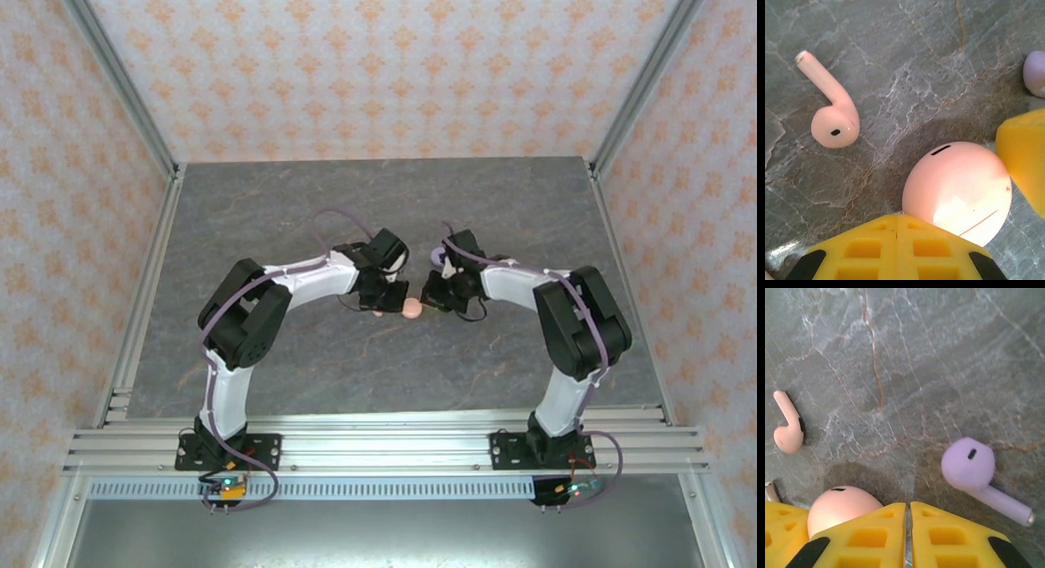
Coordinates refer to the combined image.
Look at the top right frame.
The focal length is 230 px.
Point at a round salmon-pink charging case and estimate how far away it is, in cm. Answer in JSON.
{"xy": [957, 190], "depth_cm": 8.5}
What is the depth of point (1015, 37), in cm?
10.4
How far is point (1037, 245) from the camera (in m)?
0.147
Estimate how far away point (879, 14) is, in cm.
8.1
